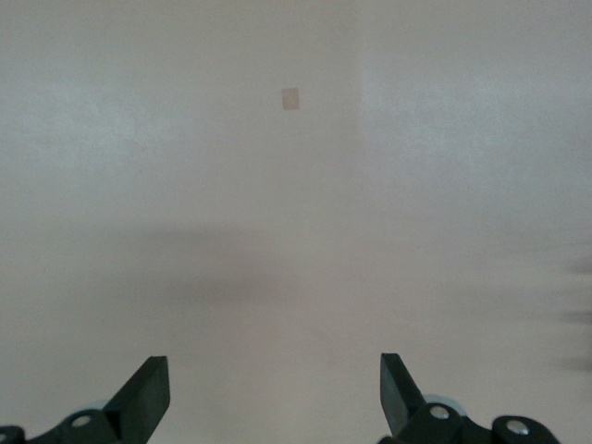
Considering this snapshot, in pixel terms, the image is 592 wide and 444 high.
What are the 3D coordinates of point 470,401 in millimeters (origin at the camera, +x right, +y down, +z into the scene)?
(273, 280, 566)

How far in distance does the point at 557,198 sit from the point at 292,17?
1.501 feet

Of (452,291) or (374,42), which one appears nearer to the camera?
(374,42)

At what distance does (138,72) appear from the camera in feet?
1.723

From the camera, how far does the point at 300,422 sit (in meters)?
0.591

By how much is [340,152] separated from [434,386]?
396 mm

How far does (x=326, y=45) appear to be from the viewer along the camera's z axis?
50.2cm

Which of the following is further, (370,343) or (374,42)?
(370,343)

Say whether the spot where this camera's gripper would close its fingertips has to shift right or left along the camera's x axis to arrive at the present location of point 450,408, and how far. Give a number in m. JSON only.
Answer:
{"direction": "right", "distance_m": 0.054}

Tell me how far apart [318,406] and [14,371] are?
52.5 centimetres

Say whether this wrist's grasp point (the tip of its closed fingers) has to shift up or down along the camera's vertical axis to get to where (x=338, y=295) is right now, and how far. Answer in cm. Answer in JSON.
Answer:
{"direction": "down", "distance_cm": 4.5}

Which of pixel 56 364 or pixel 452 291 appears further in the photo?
pixel 56 364

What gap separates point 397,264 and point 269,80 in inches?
12.98

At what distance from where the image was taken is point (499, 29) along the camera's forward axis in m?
0.484

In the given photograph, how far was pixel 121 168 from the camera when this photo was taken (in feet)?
1.799

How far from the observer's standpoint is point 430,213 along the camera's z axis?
0.527 meters

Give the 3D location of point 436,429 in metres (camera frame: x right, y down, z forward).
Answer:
(0.037, 0.055, 0.096)

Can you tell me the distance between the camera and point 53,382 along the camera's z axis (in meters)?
0.611

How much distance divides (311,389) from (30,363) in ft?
1.576

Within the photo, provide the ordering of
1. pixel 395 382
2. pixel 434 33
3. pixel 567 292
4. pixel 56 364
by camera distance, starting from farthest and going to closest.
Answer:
pixel 56 364 → pixel 567 292 → pixel 434 33 → pixel 395 382

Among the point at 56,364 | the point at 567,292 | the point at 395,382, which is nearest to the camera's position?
the point at 395,382

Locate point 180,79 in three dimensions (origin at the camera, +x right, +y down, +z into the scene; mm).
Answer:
(-173, -215, 522)

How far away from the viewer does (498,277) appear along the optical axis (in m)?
0.534

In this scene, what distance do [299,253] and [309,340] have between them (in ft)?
0.466

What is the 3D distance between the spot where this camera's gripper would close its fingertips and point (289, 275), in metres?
0.391

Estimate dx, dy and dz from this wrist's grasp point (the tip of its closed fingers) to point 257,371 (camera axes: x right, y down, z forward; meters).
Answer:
(-0.057, 0.175, 0.418)

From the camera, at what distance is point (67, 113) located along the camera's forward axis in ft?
1.775
